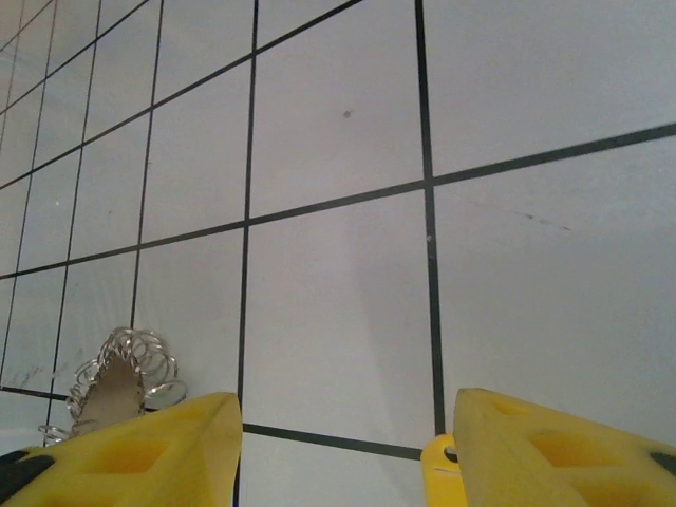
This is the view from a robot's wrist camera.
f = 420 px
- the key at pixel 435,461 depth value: 13.4 cm.
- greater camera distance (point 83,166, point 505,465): Point 83,166.
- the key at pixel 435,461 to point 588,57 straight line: 14.2 cm.
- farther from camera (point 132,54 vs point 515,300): Point 132,54.
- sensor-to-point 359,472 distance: 15.9 cm.
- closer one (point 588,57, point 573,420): Point 573,420.
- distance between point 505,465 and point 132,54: 36.9 cm.
